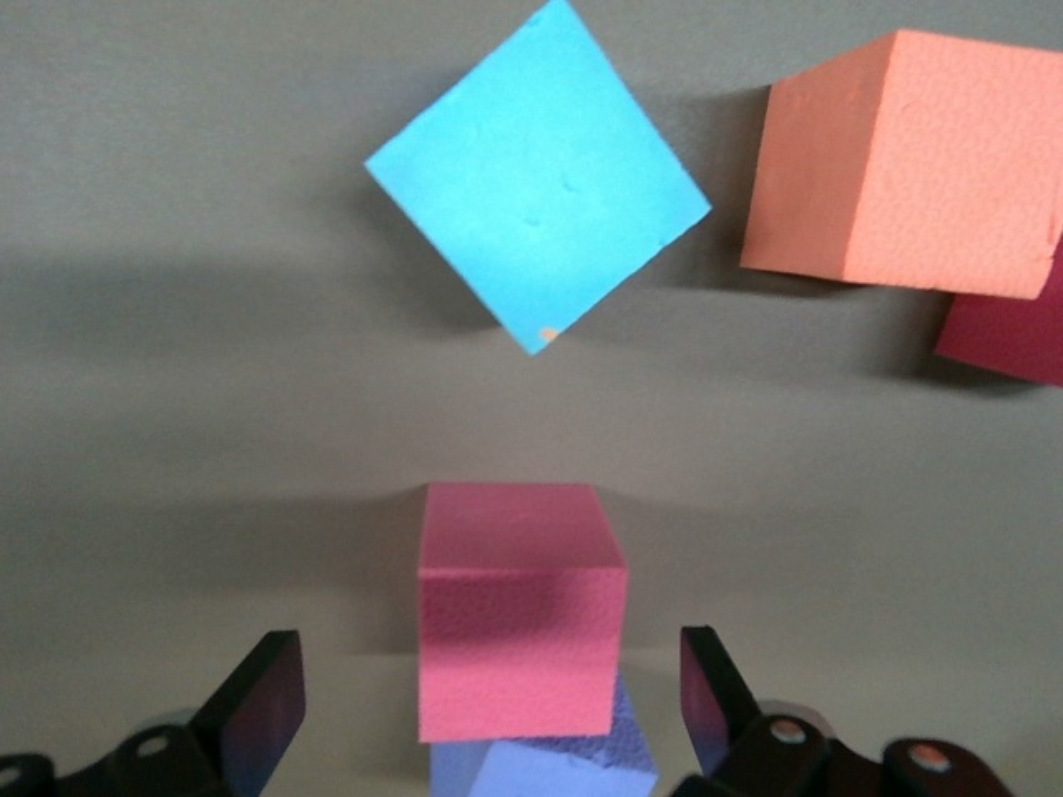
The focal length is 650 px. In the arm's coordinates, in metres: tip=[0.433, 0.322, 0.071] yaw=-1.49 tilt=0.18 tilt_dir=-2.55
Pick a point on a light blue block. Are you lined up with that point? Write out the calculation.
Light blue block: pixel (537, 175)
Spot straight below the gripper: (491, 601)
Gap right in the picture ≈ 0.014 m
Gap up in the picture ≈ 0.112 m
Picture right, in the arm's axes = (cos(yaw), sin(yaw)) = (cos(-1.49), sin(-1.49)) = (0.081, -0.997)
Picture up, in the arm's axes = (-sin(yaw), cos(yaw)) = (0.997, 0.081)
Move = gap right × picture right + gap up × picture up = 0.014 × (0.081, -0.997) + 0.112 × (0.997, 0.081) = (0.113, -0.005) m
Target = tip + move = (0.433, 0.322) + (0.113, -0.005) = (0.546, 0.317) m
Length of the move = √(0.113² + (-0.005)²) = 0.113 m
Lined up (within 0.02 m)? 0.113 ≥ 0.02, so no
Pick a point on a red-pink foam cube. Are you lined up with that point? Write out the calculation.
Red-pink foam cube: pixel (522, 573)
Spot straight below the gripper: (491, 601)
Gap right in the picture ≈ 0.009 m
Gap up in the picture ≈ 0.008 m
Picture right, in the arm's axes = (cos(yaw), sin(yaw)) = (cos(-1.49), sin(-1.49)) = (0.081, -0.997)
Picture up, in the arm's axes = (-sin(yaw), cos(yaw)) = (0.997, 0.081)
Move = gap right × picture right + gap up × picture up = 0.009 × (0.081, -0.997) + 0.008 × (0.997, 0.081) = (0.009, -0.008) m
Target = tip + move = (0.433, 0.322) + (0.009, -0.008) = (0.442, 0.314) m
Length of the move = √(0.009² + (-0.008)²) = 0.012 m
Lined up (within 0.02 m)? 0.012 < 0.02, so yes
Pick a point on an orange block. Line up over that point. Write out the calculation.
Orange block: pixel (909, 170)
Spot straight below the gripper: (491, 601)
Gap right in the picture ≈ 0.107 m
Gap up in the picture ≈ 0.114 m
Picture right, in the arm's axes = (cos(yaw), sin(yaw)) = (cos(-1.49), sin(-1.49)) = (0.081, -0.997)
Picture up, in the arm's axes = (-sin(yaw), cos(yaw)) = (0.997, 0.081)
Move = gap right × picture right + gap up × picture up = 0.107 × (0.081, -0.997) + 0.114 × (0.997, 0.081) = (0.122, -0.097) m
Target = tip + move = (0.433, 0.322) + (0.122, -0.097) = (0.555, 0.225) m
Length of the move = √(0.122² + (-0.097)²) = 0.156 m
Lined up to begin with (within 0.02 m)? 0.156 ≥ 0.02, so no
